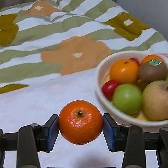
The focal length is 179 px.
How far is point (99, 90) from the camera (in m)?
0.32
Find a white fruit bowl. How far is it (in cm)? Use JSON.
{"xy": [100, 93], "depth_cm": 31.3}
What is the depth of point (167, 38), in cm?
104.7
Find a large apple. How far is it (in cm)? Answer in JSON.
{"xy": [160, 100], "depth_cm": 26.4}
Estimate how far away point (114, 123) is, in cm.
12.1
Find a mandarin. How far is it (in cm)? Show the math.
Pixel: (80, 121)
Edge pixels: (69, 102), (90, 141)
Span in the image = sqrt((90 - 69)^2 + (141 - 102)^2) = 44 px
Actual span ≈ 3.6 cm
Depth = focal length * actual span / span in the image = 179 * 3.6 / 44 = 14.6 cm
